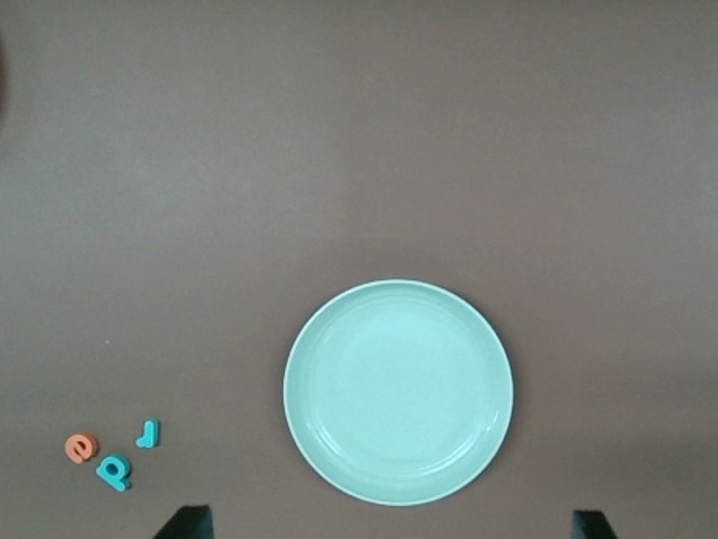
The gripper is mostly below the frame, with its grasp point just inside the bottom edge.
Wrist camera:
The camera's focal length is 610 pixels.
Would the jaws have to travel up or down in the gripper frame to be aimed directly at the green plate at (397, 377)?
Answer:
Down
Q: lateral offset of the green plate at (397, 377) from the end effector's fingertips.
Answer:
Left 2.2 cm
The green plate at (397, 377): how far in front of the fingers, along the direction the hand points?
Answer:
37.8 cm
